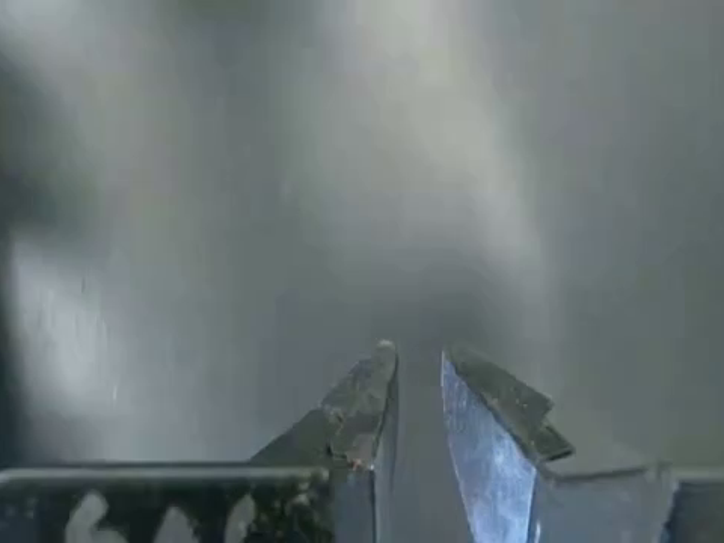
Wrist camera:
Say the depth of pixel (328,368). (Unit: cm) -> Estimated at 24.5cm.
Estimate how far pixel (346,130) lies from pixel (451,314) in the physical scene. (Unit: cm) -> Somewhere around 10.4cm.
At what distance from the camera does pixel (346,130) appear? (Unit: cm) -> Pixel (346,130) sits about 24.2cm away.
Please give distance of pixel (368,409) from pixel (127,177). (Unit: cm) -> About 24.1cm apart.
is pixel (368,409) nearer to camera compared to pixel (125,223)
Yes or no? -> Yes
How far is pixel (125,223) located from pixel (328,368)? (Unit: cm) -> About 13.4cm, straight-line.
